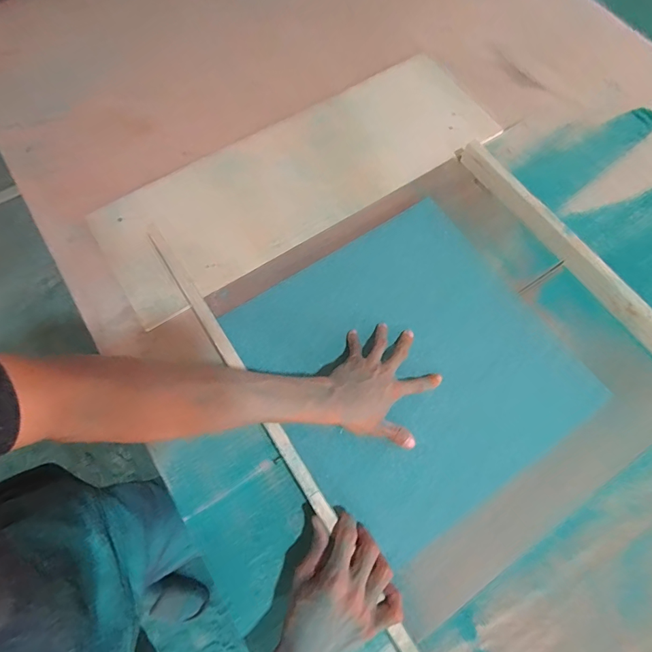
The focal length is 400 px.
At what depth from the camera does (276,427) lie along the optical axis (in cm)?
49.9

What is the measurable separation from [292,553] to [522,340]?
42.8 centimetres

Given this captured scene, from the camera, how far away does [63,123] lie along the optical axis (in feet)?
2.53

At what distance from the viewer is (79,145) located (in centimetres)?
76.3

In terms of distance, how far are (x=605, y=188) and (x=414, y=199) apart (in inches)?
13.39

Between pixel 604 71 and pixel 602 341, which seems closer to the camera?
pixel 602 341

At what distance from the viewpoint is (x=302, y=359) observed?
0.58 meters

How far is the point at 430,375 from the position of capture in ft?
1.84

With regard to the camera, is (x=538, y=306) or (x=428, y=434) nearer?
(x=428, y=434)

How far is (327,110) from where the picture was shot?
74.2cm

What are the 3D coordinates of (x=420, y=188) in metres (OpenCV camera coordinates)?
(0.164, -0.237, 0.697)

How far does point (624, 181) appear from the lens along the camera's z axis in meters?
0.71

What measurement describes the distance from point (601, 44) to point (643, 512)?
0.87m

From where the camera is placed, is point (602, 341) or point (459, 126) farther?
point (459, 126)

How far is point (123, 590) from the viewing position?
51.4cm

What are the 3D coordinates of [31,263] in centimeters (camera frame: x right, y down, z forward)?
(-117.1, -24.8, 160.8)

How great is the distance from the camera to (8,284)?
1.58m

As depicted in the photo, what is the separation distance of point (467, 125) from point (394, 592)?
747 mm

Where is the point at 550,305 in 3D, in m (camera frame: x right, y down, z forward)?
(0.345, -0.031, 0.620)

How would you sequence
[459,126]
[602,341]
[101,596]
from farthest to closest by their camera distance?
[459,126] > [602,341] > [101,596]

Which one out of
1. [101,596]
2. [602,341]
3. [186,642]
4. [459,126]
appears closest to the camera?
[101,596]

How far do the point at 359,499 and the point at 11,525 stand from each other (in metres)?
0.38

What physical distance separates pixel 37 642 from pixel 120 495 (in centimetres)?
32.7
